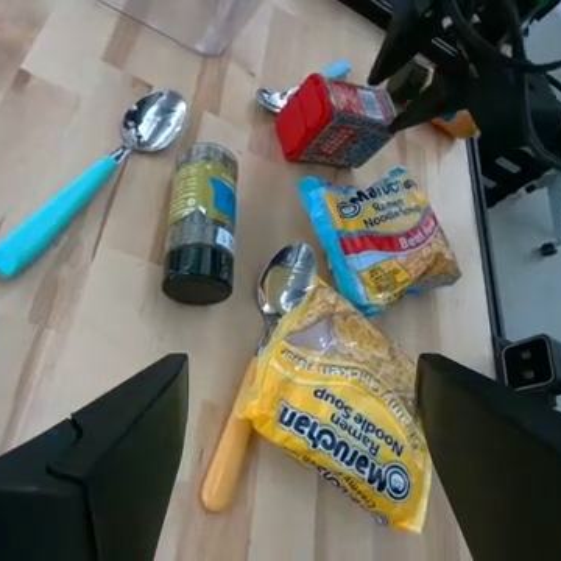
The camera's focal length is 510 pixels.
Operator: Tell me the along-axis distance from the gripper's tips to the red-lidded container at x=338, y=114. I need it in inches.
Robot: Roughly 12.7 inches.
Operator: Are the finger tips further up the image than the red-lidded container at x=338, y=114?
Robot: No.
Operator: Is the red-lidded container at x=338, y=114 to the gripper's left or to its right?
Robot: Hmm, right.
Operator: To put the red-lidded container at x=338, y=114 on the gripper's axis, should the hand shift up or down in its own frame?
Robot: Go up.
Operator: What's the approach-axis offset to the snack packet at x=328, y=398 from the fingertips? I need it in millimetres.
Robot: Roughly 175 millimetres.
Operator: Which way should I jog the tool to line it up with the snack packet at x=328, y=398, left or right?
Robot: My answer: right.
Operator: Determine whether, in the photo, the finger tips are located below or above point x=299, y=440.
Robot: The finger tips appear above point x=299, y=440 in the photo.
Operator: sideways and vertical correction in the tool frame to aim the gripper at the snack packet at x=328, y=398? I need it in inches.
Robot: Shift 1.2 inches to the right and 4.6 inches down.
